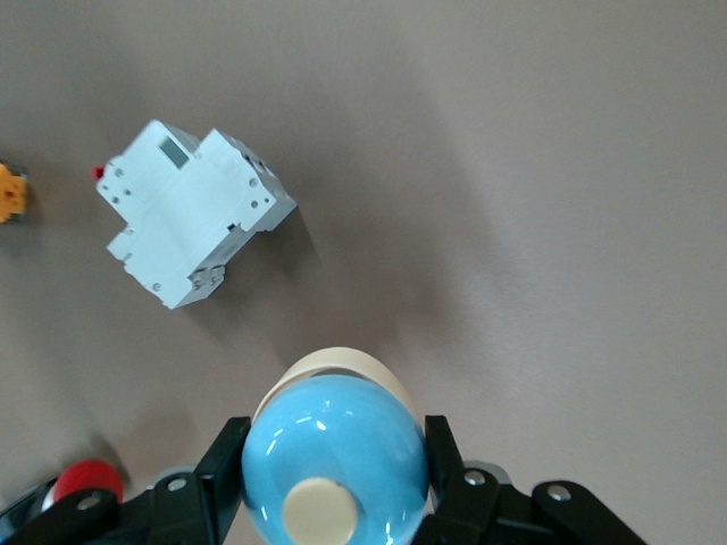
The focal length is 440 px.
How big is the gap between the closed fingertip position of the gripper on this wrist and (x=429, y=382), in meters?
0.077

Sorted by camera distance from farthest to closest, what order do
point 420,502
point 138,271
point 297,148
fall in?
point 297,148
point 138,271
point 420,502

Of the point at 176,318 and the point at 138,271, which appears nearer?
the point at 138,271

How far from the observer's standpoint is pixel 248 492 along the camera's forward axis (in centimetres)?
12.8

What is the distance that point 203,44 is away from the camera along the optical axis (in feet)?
0.731

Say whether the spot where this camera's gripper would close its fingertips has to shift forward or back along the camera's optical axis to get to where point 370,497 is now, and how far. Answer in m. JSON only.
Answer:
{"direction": "back", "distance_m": 0.044}

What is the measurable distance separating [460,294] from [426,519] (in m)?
0.142

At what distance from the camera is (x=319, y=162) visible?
223 mm

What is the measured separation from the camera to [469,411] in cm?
22.7

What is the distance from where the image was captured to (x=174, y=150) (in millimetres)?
195

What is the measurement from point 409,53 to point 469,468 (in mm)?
185

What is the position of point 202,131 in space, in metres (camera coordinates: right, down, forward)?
(-0.085, -0.075, 0.228)

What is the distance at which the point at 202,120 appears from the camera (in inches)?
8.95

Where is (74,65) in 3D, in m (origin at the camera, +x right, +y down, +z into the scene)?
(-0.155, -0.111, 0.232)

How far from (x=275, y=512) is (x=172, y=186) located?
0.143 meters

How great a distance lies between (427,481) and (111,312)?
199mm

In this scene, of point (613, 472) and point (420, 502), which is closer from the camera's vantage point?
point (420, 502)

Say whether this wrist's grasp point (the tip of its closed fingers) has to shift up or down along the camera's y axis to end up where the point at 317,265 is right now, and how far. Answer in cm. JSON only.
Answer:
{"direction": "up", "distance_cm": 6.4}

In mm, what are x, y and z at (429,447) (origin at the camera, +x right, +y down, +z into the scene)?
(20, 54, 136)

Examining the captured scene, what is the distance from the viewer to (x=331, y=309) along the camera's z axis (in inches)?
9.02

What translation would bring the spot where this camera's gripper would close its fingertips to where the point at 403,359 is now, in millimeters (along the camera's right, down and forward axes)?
(30, -16, 64)

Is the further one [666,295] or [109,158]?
[109,158]

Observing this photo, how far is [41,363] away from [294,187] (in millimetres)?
181

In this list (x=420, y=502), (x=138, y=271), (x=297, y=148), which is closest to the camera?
(x=420, y=502)

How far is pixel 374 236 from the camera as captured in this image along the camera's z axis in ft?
0.732

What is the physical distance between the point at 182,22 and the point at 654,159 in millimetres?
242

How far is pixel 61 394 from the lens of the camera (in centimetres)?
25.2
